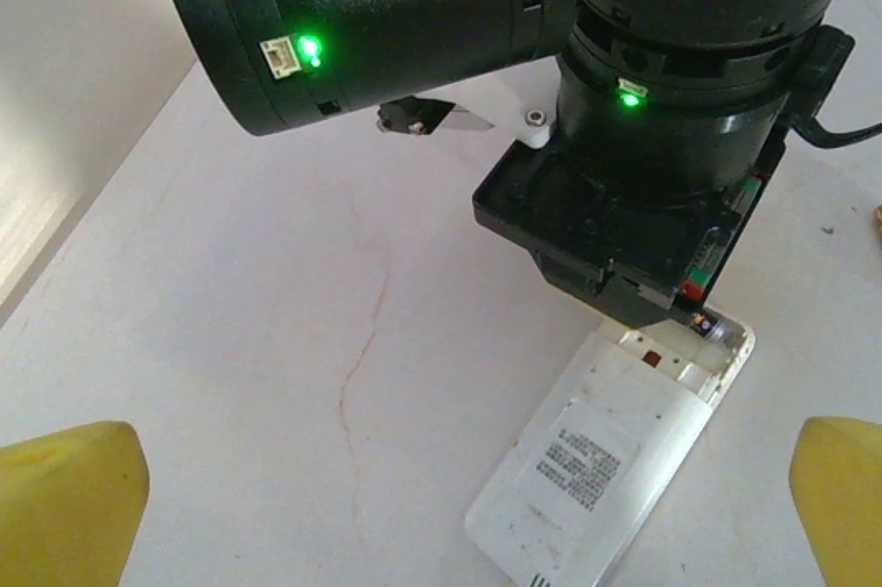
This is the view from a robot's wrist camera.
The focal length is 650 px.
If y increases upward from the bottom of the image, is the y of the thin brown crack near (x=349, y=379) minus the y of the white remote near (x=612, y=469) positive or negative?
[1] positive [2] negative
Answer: 1
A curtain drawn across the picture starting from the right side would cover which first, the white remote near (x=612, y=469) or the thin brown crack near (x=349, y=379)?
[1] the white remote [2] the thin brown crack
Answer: 1
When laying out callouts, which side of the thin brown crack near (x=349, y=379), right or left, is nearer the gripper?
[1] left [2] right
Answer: 2
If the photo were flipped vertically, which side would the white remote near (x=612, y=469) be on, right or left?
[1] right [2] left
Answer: 1
